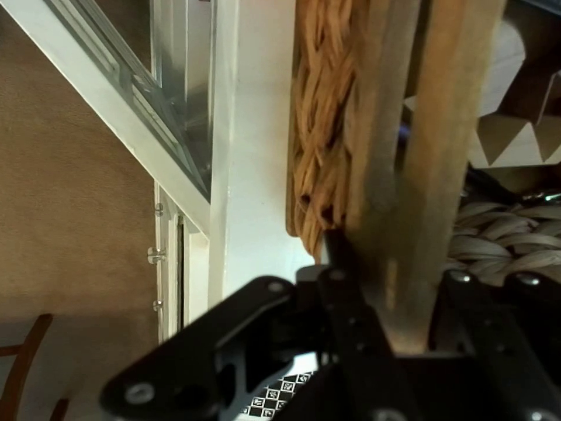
The surface at 90,349 and the basket seen at 326,128 are 167.3 centimeters apart.
The picture puts the basket seen at 326,128 at a depth of 16.7 centimeters.
The estimated depth of the surface at 198,19 from the camera is 86.5 centimeters.
From where the picture was taken, the surface at 90,349 is about 157.6 centimeters away.
Between the surface at 533,390 and the surface at 198,19, the distance is 91.8 centimeters.
The surface at 26,232 has a depth from the camera of 133.3 centimeters.
